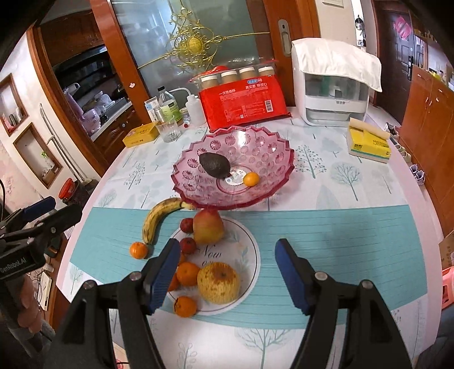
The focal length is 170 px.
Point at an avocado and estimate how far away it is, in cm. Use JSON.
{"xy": [215, 164], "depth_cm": 39.4}
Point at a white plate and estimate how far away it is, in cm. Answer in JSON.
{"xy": [237, 250], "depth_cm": 31.1}
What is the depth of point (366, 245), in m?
0.244
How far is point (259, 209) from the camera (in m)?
0.356
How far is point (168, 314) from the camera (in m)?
0.252
